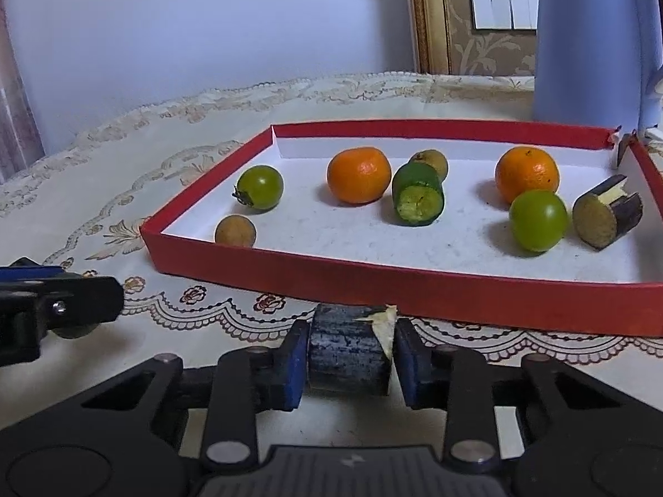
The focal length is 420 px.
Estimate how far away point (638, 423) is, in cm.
5.4
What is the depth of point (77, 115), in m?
1.074
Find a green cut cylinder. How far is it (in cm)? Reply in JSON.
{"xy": [418, 196], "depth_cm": 25.6}
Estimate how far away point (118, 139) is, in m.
0.604
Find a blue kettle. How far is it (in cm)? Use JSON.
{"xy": [607, 21], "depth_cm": 29.3}
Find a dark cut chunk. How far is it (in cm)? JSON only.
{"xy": [349, 352], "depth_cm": 12.3}
